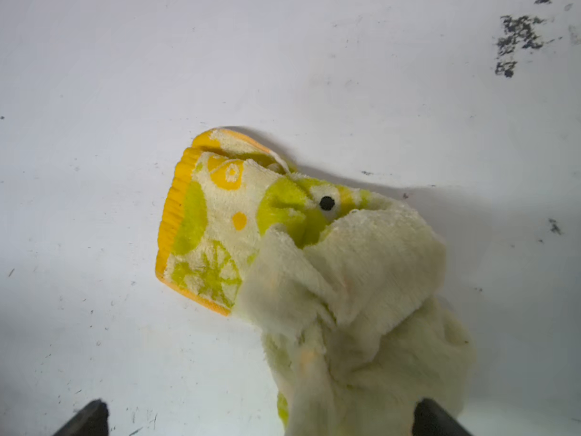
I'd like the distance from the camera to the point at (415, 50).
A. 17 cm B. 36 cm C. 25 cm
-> C.
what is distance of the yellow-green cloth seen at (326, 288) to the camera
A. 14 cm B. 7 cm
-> A.
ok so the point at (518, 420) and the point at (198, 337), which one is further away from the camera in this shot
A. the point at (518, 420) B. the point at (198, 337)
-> B.
